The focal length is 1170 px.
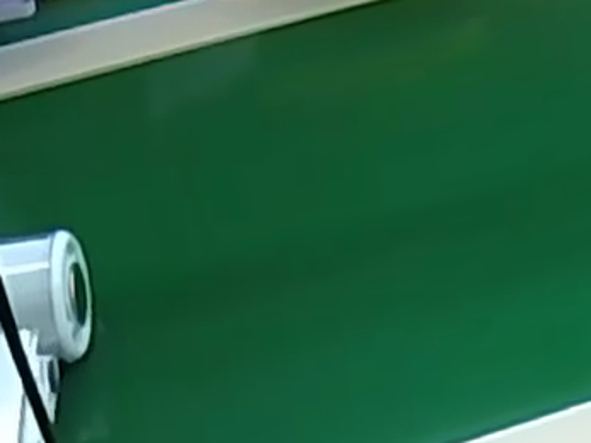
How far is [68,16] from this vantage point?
2.434 ft

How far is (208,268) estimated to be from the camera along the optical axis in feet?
2.969

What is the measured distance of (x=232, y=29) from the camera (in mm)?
727

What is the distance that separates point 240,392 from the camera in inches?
36.36

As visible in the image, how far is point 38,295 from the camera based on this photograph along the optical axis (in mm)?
495

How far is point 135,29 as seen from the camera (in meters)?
0.707

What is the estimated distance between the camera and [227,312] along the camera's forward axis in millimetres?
914
